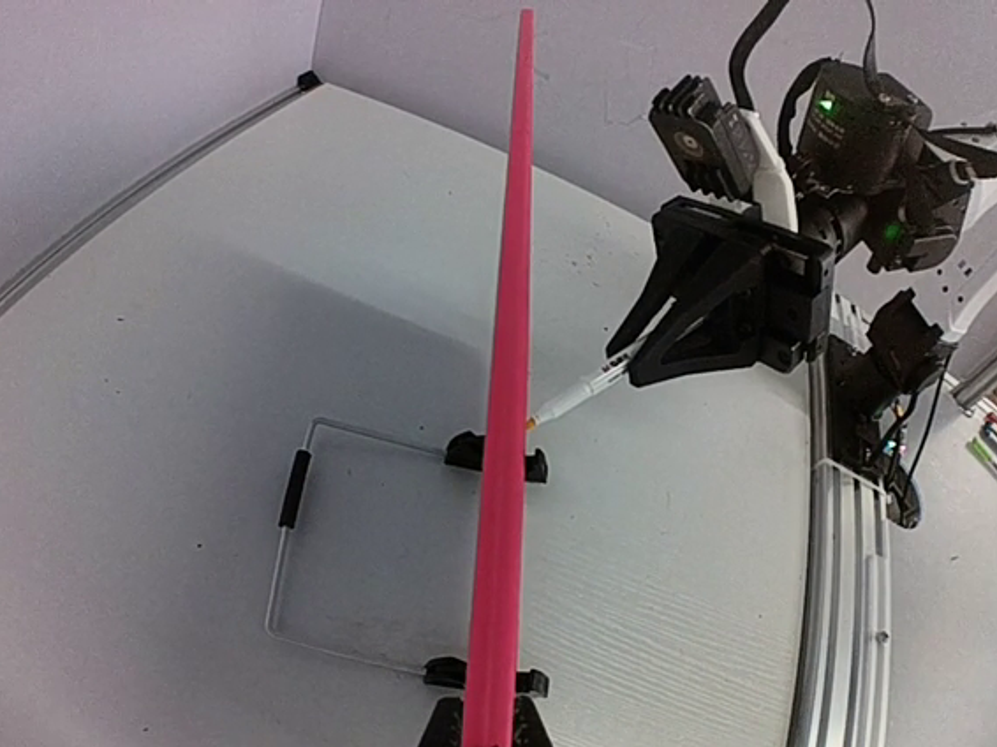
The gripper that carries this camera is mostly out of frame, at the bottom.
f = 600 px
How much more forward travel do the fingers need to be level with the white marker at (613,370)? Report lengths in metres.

around 0.182 metres

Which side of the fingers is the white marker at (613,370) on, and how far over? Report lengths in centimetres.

right 5.4 centimetres

